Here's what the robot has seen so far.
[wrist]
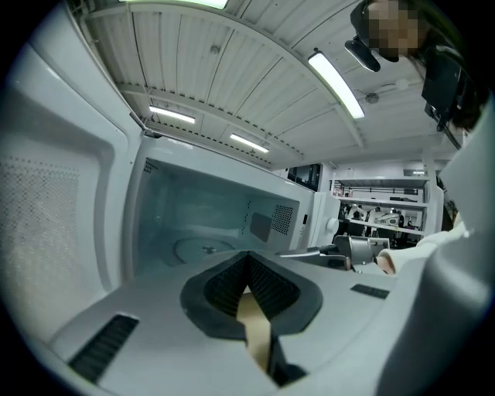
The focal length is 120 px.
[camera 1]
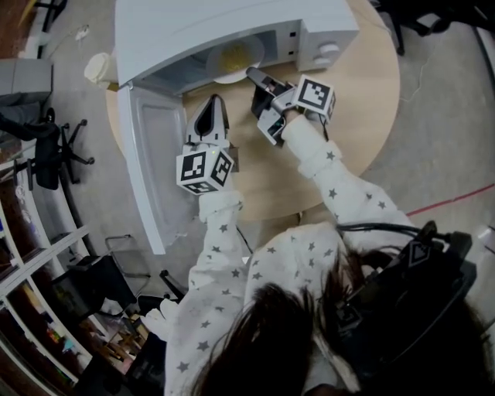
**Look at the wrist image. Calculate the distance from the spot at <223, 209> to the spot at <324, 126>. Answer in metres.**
Approximately 3.0 m

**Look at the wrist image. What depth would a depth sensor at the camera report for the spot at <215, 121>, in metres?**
Approximately 2.8 m

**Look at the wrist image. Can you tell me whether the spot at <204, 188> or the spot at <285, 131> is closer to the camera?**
The spot at <204, 188>

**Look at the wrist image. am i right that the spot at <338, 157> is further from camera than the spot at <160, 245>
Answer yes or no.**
Yes

